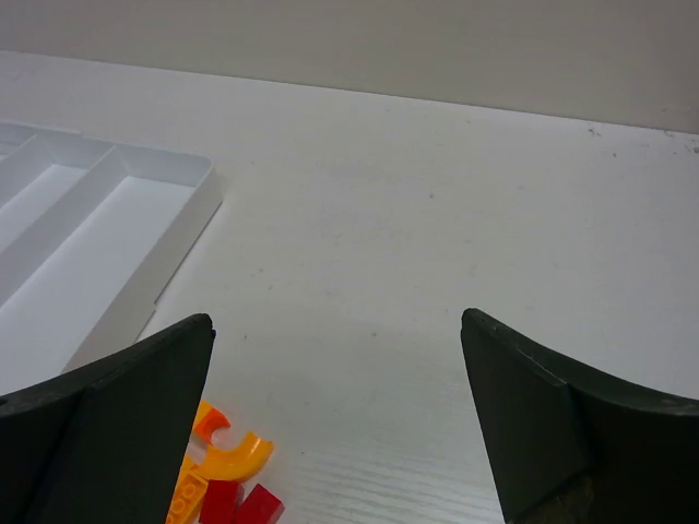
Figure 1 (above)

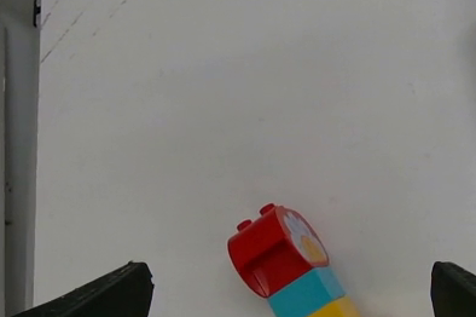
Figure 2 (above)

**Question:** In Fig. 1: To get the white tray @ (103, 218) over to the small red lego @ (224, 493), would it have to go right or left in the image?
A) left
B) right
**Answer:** B

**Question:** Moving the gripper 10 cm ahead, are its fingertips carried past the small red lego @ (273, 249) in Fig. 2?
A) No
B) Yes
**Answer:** B

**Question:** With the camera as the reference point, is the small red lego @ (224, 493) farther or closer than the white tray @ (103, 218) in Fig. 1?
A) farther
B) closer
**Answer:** B

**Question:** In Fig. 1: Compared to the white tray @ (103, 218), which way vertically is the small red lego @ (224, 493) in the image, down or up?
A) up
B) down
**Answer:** B

